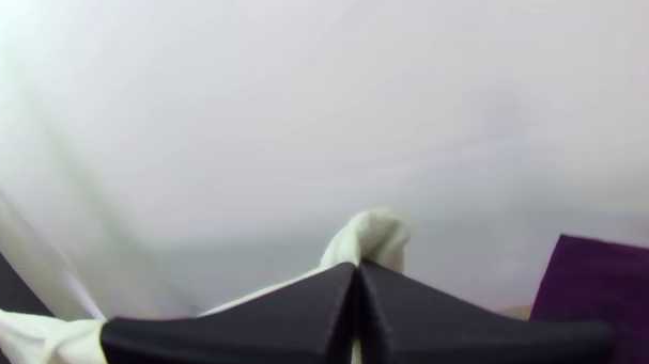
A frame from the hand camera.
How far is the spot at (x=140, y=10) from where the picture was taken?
~0.439 meters
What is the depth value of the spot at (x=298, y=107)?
~0.477 meters
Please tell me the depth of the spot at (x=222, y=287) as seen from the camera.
~0.776 meters
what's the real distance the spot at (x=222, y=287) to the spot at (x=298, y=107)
~0.488 meters
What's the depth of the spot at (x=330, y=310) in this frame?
~0.061 meters
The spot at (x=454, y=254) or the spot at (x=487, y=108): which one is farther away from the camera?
the spot at (x=454, y=254)
